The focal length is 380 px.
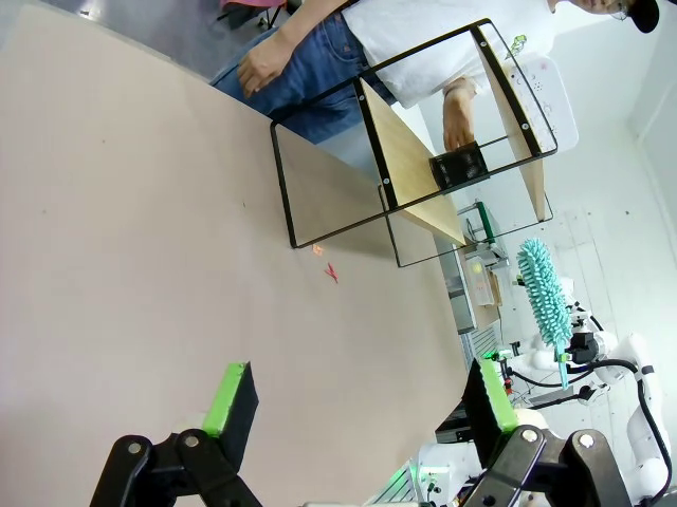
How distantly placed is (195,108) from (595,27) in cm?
241.0

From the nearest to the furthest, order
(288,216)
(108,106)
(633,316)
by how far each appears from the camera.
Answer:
(108,106) → (288,216) → (633,316)

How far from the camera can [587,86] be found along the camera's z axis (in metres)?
2.20

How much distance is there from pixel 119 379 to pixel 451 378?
88.6cm

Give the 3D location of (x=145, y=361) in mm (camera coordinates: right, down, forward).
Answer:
(-161, 86, 285)

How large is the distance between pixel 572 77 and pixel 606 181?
132.2 centimetres

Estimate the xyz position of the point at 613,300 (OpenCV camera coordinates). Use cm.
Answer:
(250.5, 37.8, 285.6)

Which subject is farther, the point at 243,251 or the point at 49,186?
the point at 243,251

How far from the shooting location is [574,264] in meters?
3.08

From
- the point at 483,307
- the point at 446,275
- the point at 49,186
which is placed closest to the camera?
the point at 49,186

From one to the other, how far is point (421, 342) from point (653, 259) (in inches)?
127.09

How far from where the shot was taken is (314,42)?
27.68 inches

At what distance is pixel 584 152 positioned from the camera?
3034 millimetres

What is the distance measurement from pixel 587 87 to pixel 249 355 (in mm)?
2998

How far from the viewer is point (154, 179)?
1.143 feet

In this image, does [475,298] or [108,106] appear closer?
[108,106]

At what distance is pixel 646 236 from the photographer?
8.831 feet

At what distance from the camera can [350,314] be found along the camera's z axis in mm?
608

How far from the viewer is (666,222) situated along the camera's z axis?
2587 mm

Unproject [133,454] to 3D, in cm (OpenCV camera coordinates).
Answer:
(-5.3, 5.0, 8.0)

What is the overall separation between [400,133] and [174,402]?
0.49 metres

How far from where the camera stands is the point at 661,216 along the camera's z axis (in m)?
2.61

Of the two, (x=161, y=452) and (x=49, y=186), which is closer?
(x=161, y=452)
